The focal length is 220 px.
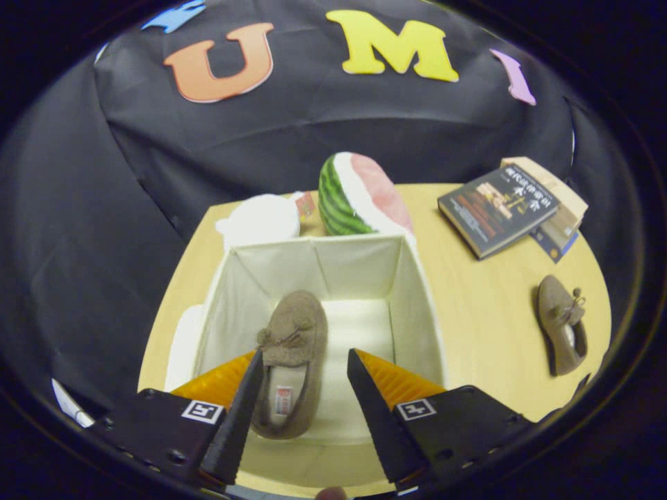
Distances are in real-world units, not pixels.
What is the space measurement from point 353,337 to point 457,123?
2.400ft

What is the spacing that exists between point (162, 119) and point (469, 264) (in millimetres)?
916

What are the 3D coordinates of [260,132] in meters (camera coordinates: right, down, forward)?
(-0.195, -0.385, 0.525)

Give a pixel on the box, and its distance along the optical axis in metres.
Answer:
[408,306], 0.218 metres

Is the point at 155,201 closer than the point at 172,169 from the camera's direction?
No

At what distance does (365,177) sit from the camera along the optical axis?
0.351m

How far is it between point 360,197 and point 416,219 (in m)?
0.213

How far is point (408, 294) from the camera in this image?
221 millimetres

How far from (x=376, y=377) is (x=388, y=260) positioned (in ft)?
0.545

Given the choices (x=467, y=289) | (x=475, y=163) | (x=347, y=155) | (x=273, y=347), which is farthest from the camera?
(x=475, y=163)

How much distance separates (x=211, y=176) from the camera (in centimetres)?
60.2

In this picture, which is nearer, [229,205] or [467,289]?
[467,289]

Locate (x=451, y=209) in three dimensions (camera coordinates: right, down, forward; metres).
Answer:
(0.256, -0.099, 0.424)

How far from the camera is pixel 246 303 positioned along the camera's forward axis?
0.260 m

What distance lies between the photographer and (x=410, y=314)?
210 millimetres

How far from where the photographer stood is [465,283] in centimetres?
34.7

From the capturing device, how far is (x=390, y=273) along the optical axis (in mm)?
269

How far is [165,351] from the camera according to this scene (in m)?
0.270
